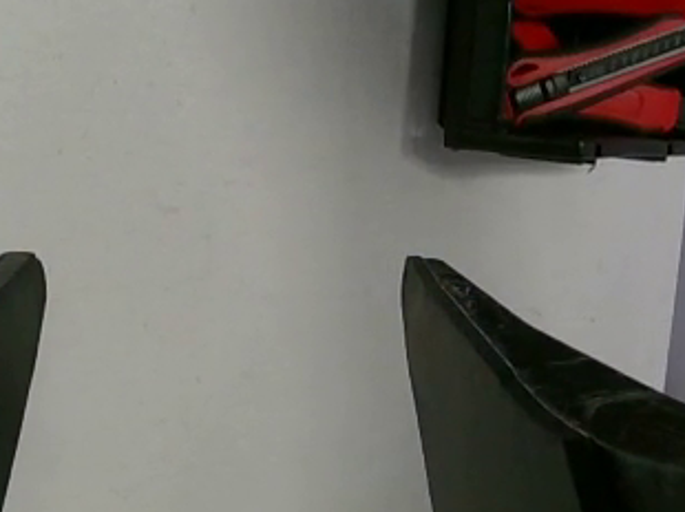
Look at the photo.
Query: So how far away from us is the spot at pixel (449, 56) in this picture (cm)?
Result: 45.9 cm
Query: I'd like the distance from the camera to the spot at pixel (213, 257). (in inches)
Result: 14.8 in
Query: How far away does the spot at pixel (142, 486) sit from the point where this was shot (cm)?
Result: 36.8 cm
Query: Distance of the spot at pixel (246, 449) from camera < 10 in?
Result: No
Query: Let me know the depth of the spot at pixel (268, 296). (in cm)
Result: 40.4 cm
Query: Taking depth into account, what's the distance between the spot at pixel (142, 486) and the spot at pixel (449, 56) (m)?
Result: 0.263 m
